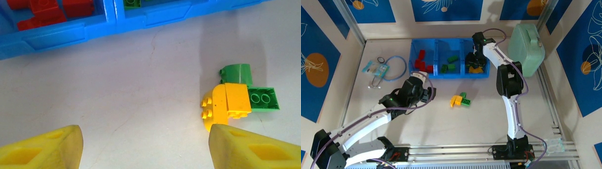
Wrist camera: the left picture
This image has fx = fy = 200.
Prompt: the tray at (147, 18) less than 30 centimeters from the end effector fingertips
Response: yes

